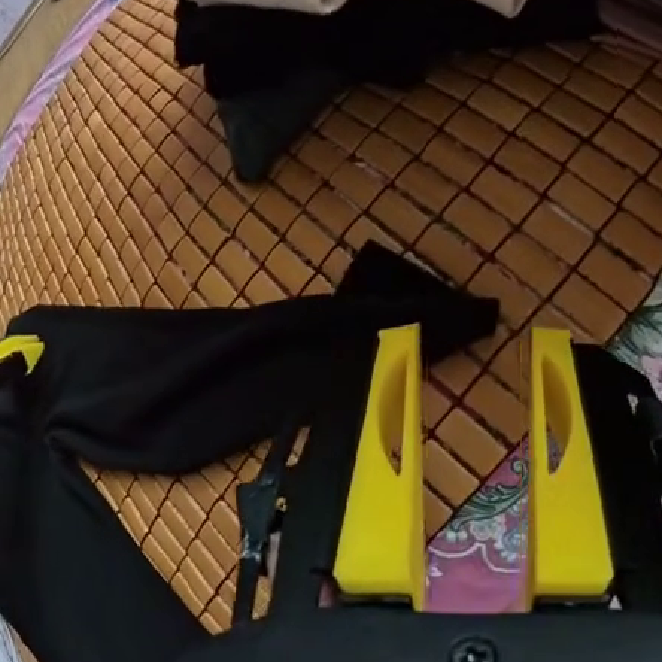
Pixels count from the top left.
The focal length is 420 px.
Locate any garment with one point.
(175, 389)
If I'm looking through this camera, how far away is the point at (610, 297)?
That's 21.4 centimeters.
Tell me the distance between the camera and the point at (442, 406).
Estimated at 25.6 centimeters.
